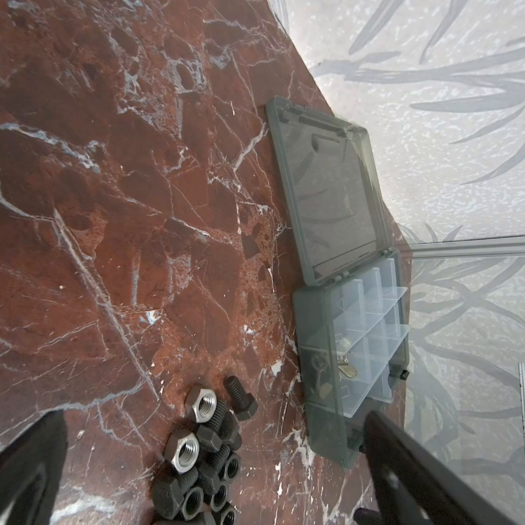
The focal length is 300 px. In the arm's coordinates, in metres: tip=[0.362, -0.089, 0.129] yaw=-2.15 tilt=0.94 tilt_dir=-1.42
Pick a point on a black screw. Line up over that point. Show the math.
Black screw: at (243, 401)
Where the gripper would land: (73, 368)
Offset right in the image ≈ 0.142 m
Offset up in the image ≈ -0.049 m
Image right, in the arm's axes = (cos(yaw), sin(yaw)) = (cos(-2.15), sin(-2.15)) = (-0.547, -0.837)
Image up, in the arm's axes = (-sin(yaw), cos(yaw)) = (0.837, -0.547)
Move = offset right * image right + offset up * image up = 0.142 * (-0.547, -0.837) + (-0.049) * (0.837, -0.547) = (-0.119, -0.092) m
New position = tip + move = (0.362, -0.089) + (-0.119, -0.092) = (0.243, -0.181) m
Distance to move = sqrt((-0.119)^2 + (-0.092)^2) = 0.150 m
Lined up to begin with (within 0.02 m)? 0.150 >= 0.02, so no
